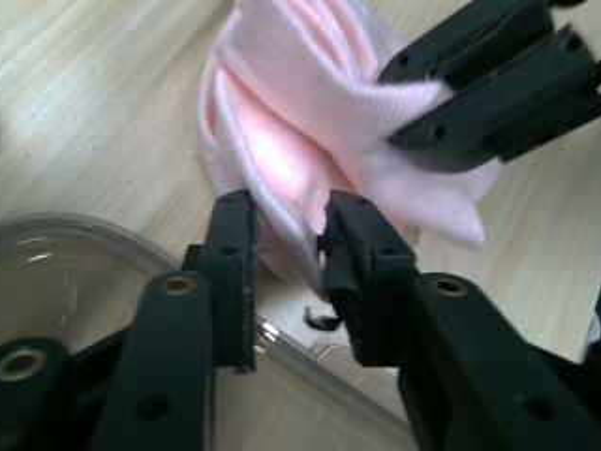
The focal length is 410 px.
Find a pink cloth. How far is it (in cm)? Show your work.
Location: (299, 117)
Edge pixels: (254, 196), (418, 83)
Apparent size = sqrt((418 - 254)**2 + (196 - 83)**2) = 199 px
Physical size ~ 4.3 cm
Distance from the camera = focal length * physical size / apparent size = 410 * 4.3 / 199 = 8.9 cm
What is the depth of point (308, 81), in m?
0.091
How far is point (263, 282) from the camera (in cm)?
12.6
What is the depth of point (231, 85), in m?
0.098
